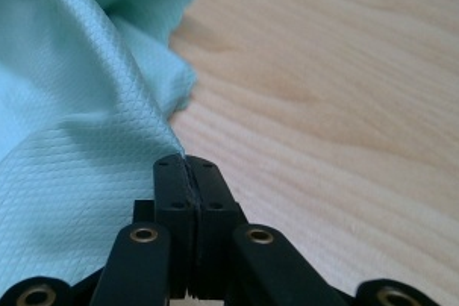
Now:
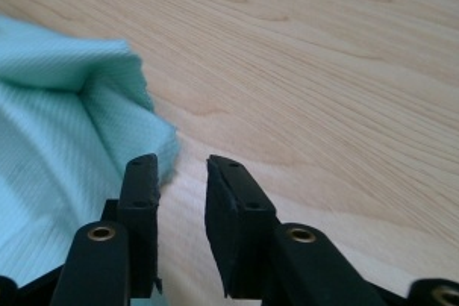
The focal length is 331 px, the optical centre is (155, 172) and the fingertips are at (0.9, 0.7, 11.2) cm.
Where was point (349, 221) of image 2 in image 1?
[360, 154]
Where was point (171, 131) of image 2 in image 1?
[185, 65]
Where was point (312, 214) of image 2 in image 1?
[325, 146]
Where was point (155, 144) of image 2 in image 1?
[166, 76]
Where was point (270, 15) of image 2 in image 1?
out of view
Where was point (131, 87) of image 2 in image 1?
[153, 20]
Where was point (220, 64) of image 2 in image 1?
[233, 6]
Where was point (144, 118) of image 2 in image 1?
[158, 51]
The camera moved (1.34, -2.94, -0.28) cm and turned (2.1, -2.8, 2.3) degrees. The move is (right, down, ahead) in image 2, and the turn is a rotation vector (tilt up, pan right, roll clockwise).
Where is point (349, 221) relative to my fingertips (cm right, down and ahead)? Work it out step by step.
Same point in image 1: (360, 154)
Lens distortion: small
Corrected for the turn = (360, 154) rotated by (-2.1, 2.8, -2.3) degrees = (382, 157)
Disparity in y = 157 − 221 = -64 px
Pixels from centre = 157 − 172 = -15 px
Depth = (focal length × move down − pixels from centre × move ahead) ÷ disparity = (331 × (-2.94) − (-15) × (-0.28)) ÷ (-64) = (-973.14 − 4.2) ÷ (-64) = -977.34 ÷ (-64) = 15.3 cm
Right of the camera = (x − centre x) × depth ÷ focal length = (349 − 155) × 15.3 ÷ 331 = 9.0 cm
Down from the camera = (y − centre y) × depth ÷ focal length = (221 − 172) × 15.3 ÷ 331 = 2.3 cm
Offset = (right, down, depth) − fingertips = (9.0, 2.3, 15.3) − (0.9, 0.7, 11.2) = (8.1, 1.6, 4.1) cm
Between the fingers? no
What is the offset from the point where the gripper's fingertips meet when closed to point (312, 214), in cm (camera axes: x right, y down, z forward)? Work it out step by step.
Same point in image 1: (325, 146)
Lens distortion: small
Corrected for the turn = (325, 146) rotated by (-2.1, 2.8, -2.3) degrees = (345, 150)
Disparity in y = 150 − 214 = -64 px
Pixels from centre = 150 − 172 = -22 px
Depth = (focal length × move down − pixels from centre × move ahead) ÷ disparity = (331 × (-2.94) − (-22) × (-0.28)) ÷ (-64) = (-973.14 − 6.16) ÷ (-64) = -979.3 ÷ (-64) = 15.3 cm
Right of the camera = (x − centre x) × depth ÷ focal length = (312 − 155) × 15.3 ÷ 331 = 7.3 cm
Down from the camera = (y − centre y) × depth ÷ focal length = (214 − 172) × 15.3 ÷ 331 = 1.9 cm
Offset = (right, down, depth) − fingertips = (7.3, 1.9, 15.3) − (0.9, 0.7, 11.2) = (6.4, 1.2, 4.1) cm
Between the fingers? no
